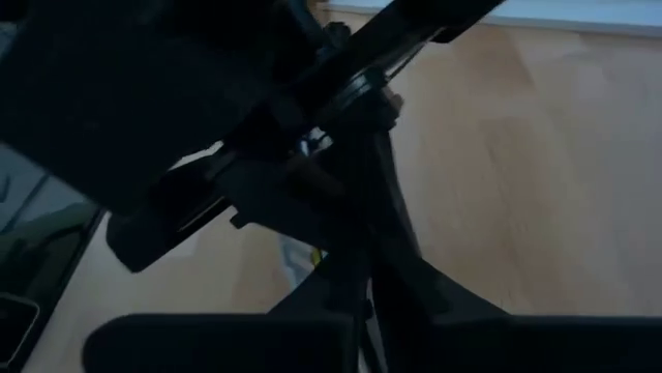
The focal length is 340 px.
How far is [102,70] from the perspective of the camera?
0.06 m

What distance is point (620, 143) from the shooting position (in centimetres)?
20.6

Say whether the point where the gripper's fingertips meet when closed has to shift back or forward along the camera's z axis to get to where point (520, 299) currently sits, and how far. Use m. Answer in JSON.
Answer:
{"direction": "forward", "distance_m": 0.062}

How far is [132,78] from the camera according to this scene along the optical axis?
2.37 inches

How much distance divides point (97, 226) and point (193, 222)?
23.9 cm

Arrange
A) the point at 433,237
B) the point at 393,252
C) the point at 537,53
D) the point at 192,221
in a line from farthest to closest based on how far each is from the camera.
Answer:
1. the point at 537,53
2. the point at 433,237
3. the point at 192,221
4. the point at 393,252

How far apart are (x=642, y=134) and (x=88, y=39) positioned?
0.906 ft

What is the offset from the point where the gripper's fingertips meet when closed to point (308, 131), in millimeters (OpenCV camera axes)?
(-19, -38, 1)

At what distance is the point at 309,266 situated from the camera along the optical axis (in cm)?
21.9

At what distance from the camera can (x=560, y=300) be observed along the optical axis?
0.17 metres

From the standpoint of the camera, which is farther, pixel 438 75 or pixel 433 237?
pixel 438 75

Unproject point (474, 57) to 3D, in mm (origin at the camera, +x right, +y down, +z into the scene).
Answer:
(125, -118, 299)

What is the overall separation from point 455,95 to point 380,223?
190 millimetres

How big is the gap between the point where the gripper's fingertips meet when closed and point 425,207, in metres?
0.12

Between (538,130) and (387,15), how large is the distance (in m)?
0.18

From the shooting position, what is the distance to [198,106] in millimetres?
64

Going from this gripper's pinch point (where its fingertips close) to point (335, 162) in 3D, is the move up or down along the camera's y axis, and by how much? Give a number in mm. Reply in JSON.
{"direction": "up", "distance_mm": 28}

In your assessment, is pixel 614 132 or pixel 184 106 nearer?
pixel 184 106

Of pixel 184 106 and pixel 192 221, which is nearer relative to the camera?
pixel 184 106

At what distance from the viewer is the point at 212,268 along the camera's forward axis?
24.3 cm

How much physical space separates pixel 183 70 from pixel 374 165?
0.07 meters

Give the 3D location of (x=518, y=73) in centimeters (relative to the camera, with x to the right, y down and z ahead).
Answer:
(14.9, -9.4, 27.1)

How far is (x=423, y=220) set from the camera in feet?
0.71

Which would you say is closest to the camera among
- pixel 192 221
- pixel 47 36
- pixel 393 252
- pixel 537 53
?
pixel 47 36

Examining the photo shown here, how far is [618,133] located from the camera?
0.21 meters

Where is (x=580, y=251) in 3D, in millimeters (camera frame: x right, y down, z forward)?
(130, 33, 176)

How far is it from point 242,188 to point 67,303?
0.815ft
